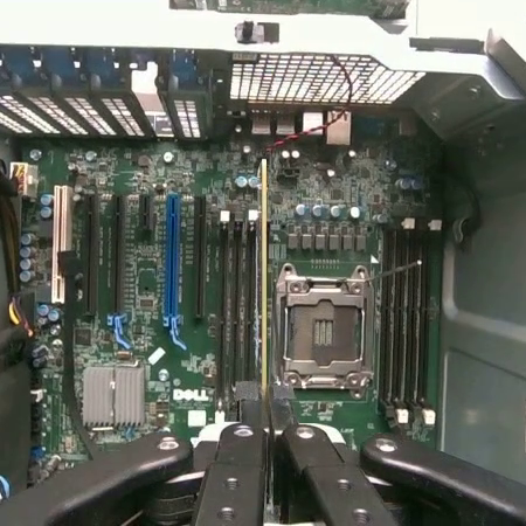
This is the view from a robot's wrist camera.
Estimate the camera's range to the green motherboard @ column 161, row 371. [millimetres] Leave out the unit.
349

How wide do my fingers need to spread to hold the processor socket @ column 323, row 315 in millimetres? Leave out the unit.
75

